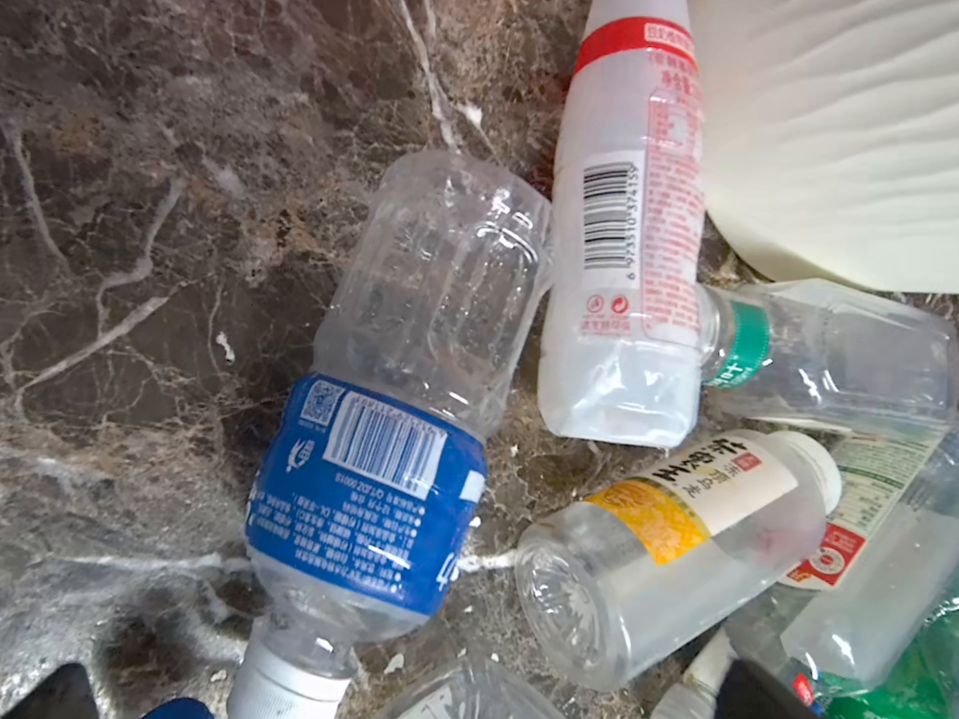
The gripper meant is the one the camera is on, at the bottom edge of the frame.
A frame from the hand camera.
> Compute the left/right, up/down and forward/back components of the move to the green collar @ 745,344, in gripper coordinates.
5.5in right, then 1.2in down, then 6.5in forward
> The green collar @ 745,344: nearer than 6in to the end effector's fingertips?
no
